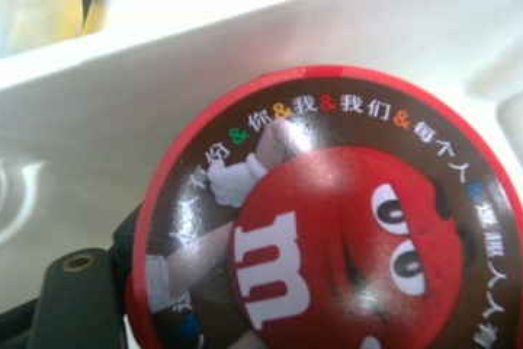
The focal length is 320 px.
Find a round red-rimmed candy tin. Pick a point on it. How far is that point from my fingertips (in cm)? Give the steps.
Where the fingertips would meet: at (303, 192), depth: about 11.2 cm
Round red-rimmed candy tin: at (333, 236), depth: about 4.4 cm
Forward = object depth - fingertip depth = 4.4 - 11.2 = -6.8 cm
Right of the fingertips: about -0.1 cm
Down from the fingertips: about 0.2 cm
Total distance = sqrt(forward^2 + right^2 + down^2) = sqrt((-6.8)^2 + (-0.1)^2 + 0.2^2) = 6.8 cm
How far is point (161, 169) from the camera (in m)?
0.05
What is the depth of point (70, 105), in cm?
5.6
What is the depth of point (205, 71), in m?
0.06
